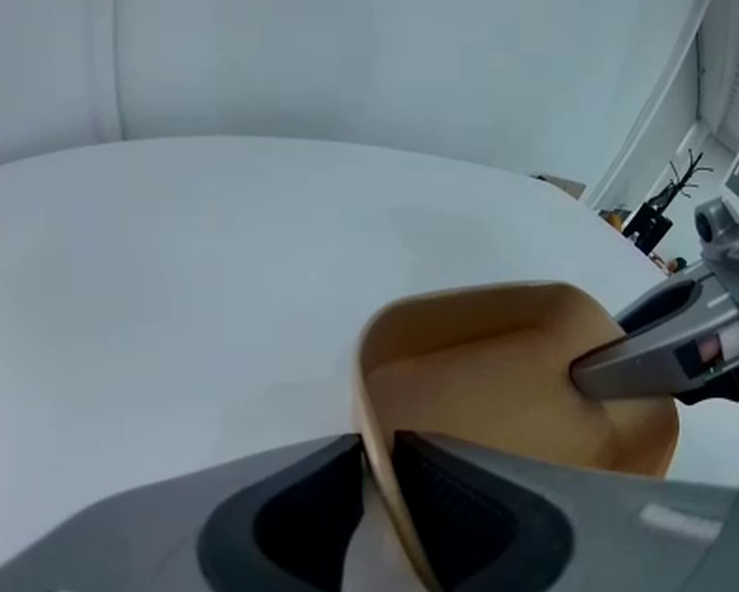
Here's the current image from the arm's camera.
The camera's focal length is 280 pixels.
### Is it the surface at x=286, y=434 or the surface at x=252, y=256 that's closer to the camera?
surface at x=286, y=434

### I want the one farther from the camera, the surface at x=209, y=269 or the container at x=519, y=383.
surface at x=209, y=269

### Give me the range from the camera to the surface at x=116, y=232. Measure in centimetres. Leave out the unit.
16.2

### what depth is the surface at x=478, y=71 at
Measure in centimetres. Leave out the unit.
44.9

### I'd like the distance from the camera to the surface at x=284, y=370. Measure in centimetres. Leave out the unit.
14.0

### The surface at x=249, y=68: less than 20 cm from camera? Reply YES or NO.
NO

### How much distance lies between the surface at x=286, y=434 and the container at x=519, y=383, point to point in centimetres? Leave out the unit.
12.1

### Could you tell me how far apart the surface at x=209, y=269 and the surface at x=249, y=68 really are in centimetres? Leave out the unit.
31.9

